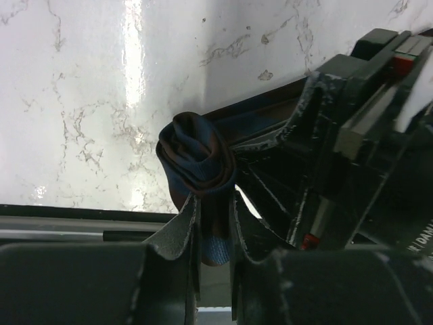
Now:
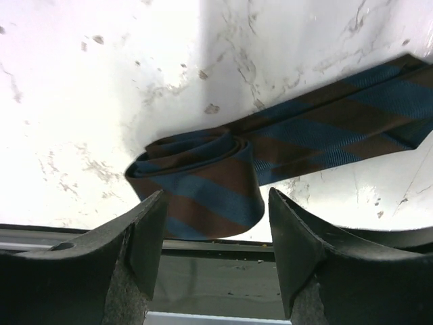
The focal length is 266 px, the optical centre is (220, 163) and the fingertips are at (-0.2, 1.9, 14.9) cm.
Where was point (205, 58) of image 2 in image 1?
[270, 23]
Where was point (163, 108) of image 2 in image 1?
[218, 70]
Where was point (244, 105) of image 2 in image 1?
[296, 73]
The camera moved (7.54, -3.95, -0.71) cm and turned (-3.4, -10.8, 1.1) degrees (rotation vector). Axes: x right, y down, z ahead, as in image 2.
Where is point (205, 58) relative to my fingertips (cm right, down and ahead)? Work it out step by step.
In image 1: (270, 23)
Lens distortion: small
Without the rotation = (270, 23) rotated by (3.4, 10.8, -1.1) degrees = (324, -8)
Disparity in x = 324 - 205 = 119 px
Pixels from centre = 324 - 220 = 104 px
Depth = (focal length × move right - pixels from centre × move ahead) / disparity = (266 × 7.54 - 104 × (-0.71)) / 119 = (2005.64 - (-73.84)) / 119 = 2079.48 / 119 = 17.5 cm
Right of the camera = (x - centre x) × depth / focal length = (205 - 220) × 17.5 / 266 = -1.0 cm
Down from the camera = (y - centre y) × depth / focal length = (58 - 163) × 17.5 / 266 = -6.9 cm
Offset = (right, down, depth) - fingertips = (-1.0, -6.9, 17.5) - (-0.2, 1.9, 14.9) = (-0.8, -8.8, 2.6) cm
Between the fingers? no
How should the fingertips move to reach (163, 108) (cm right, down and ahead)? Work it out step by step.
In image 1: (218, 70)
Lens distortion: small
Without the rotation = (218, 70) rotated by (3.4, 10.8, -1.1) degrees = (267, 50)
Disparity in x = 267 - 163 = 104 px
Pixels from centre = 267 - 220 = 47 px
Depth = (focal length × move right - pixels from centre × move ahead) / disparity = (266 × 7.54 - 47 × (-0.71)) / 104 = (2005.64 - (-33.37)) / 104 = 2039.01 / 104 = 19.6 cm
Right of the camera = (x - centre x) × depth / focal length = (163 - 220) × 19.6 / 266 = -4.2 cm
Down from the camera = (y - centre y) × depth / focal length = (108 - 163) × 19.6 / 266 = -4.1 cm
Offset = (right, down, depth) - fingertips = (-4.2, -4.1, 19.6) - (-0.2, 1.9, 14.9) = (-4.0, -6.0, 4.7) cm
Between the fingers? no
